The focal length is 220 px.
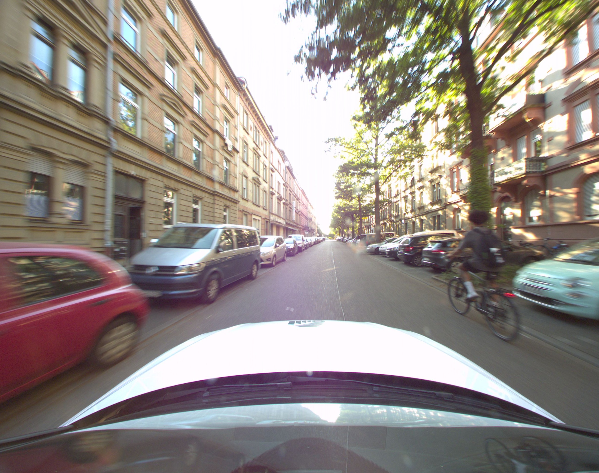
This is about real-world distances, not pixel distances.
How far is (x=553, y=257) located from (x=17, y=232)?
12907mm

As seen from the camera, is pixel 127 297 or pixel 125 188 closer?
pixel 127 297

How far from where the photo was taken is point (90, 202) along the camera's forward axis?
7773mm

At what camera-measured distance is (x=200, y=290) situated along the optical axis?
493 centimetres

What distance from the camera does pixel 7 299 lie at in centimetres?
190

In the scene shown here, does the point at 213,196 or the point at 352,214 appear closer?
the point at 213,196

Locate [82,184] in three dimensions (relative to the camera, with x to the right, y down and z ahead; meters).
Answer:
(-7.53, -1.71, 7.64)

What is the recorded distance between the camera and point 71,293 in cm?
246

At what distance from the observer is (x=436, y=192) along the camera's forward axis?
25.1 meters

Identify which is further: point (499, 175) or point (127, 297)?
point (499, 175)

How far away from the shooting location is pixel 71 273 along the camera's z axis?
8.35 feet

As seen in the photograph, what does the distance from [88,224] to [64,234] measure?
78 cm

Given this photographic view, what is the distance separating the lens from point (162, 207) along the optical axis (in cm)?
1113

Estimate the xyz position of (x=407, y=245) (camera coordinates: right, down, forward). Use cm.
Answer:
(539, 51, 1158)

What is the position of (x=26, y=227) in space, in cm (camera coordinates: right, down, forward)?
(-744, -19, 602)

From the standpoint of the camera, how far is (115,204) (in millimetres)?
8981

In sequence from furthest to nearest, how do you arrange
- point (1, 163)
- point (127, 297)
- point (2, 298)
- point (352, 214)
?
point (352, 214)
point (1, 163)
point (127, 297)
point (2, 298)

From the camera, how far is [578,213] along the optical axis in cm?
1053

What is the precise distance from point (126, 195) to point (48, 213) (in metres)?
2.84

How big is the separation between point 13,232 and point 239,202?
1443cm

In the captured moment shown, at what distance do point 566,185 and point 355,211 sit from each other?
29.8 meters

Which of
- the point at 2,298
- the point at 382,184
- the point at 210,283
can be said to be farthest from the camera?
the point at 382,184

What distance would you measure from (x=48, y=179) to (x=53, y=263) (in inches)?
359
